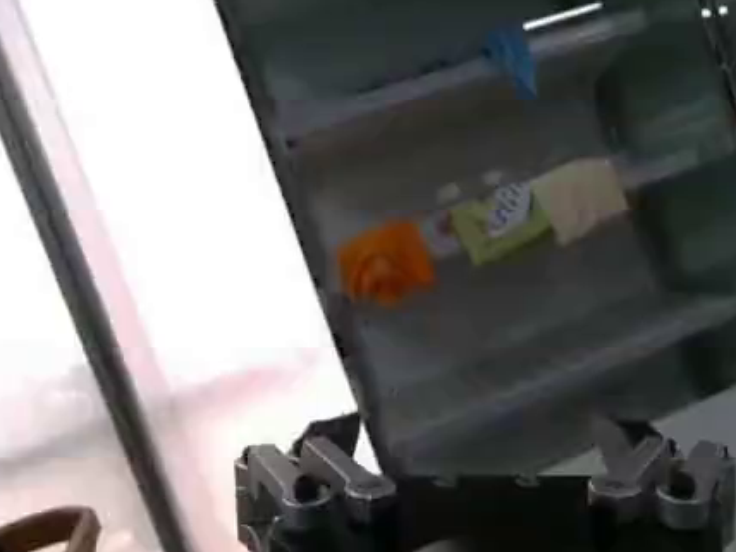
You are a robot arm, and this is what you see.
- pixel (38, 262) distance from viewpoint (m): 1.77
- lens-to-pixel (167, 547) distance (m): 1.75
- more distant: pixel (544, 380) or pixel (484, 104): pixel (484, 104)
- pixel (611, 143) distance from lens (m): 1.57
